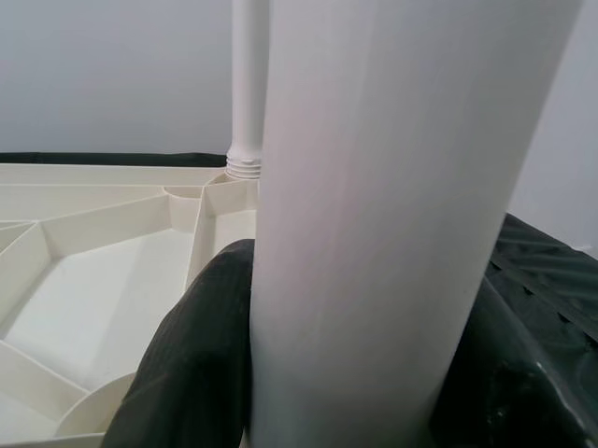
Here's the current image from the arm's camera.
the spot at <524, 247> observed depth: 32.0 centimetres
camera range gap the spot at <25, 257> over the spot at <441, 392>: 20.8 centimetres
the spot at <61, 242> camera range: 29.5 centimetres
nearest to cam (the spot at <559, 277>|the spot at <383, 120>): the spot at <383, 120>
